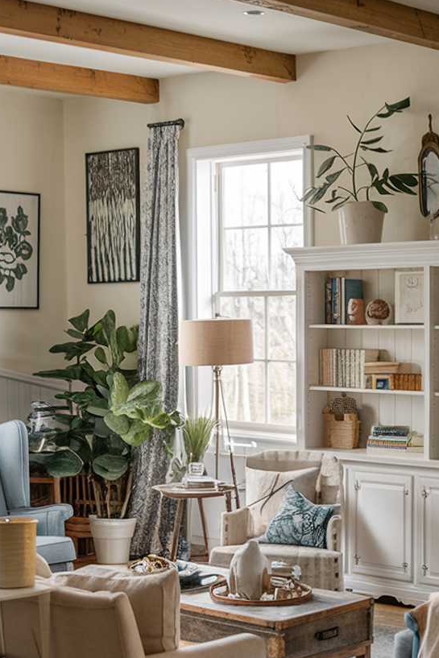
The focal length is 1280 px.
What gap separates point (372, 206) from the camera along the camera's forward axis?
7344mm

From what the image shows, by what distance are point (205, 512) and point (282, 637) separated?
12.4 feet

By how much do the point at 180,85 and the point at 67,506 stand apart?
9.69ft

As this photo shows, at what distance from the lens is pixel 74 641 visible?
3.95 meters

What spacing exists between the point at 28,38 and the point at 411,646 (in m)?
3.81

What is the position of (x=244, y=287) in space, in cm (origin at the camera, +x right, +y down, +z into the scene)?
(16, -27, 844)

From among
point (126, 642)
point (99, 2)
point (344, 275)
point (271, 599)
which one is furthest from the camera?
point (344, 275)

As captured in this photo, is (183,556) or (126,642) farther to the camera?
(183,556)

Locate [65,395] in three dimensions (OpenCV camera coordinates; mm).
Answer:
(-1023, 444, 8475)

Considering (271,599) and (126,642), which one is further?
(271,599)

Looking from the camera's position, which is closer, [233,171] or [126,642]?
[126,642]

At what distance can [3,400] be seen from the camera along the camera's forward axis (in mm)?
8805

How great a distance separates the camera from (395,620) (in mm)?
6791

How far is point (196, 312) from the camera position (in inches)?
341

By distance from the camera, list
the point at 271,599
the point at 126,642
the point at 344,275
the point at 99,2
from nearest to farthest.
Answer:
the point at 126,642 < the point at 271,599 < the point at 99,2 < the point at 344,275

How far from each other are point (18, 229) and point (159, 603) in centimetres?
529

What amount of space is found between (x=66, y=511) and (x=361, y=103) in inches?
117

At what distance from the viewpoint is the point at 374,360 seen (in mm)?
7530

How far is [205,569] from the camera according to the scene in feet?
18.8

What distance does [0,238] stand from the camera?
28.9ft

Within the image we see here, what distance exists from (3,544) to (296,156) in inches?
180

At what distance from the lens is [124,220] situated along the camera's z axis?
898cm

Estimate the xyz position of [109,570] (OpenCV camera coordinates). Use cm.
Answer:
(-38, 83, 434)
